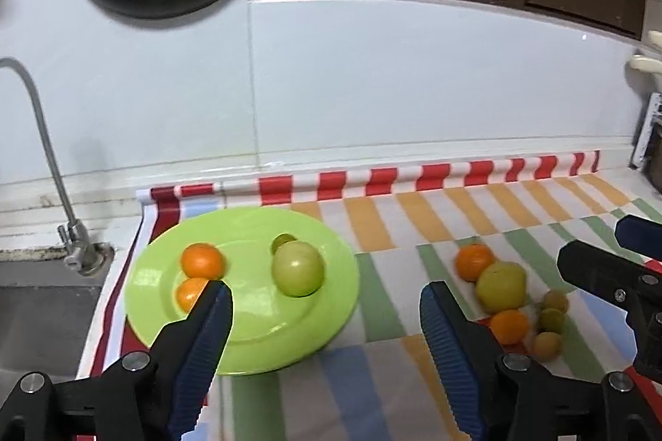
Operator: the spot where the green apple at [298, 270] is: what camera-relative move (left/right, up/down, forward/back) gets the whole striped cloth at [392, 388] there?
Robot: 7.3 cm to the left, 8.0 cm up and 6.5 cm forward
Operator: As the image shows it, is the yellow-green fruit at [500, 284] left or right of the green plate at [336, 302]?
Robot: right
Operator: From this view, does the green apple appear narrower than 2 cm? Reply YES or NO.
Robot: NO
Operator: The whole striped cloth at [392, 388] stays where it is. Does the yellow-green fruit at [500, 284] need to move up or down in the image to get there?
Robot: down
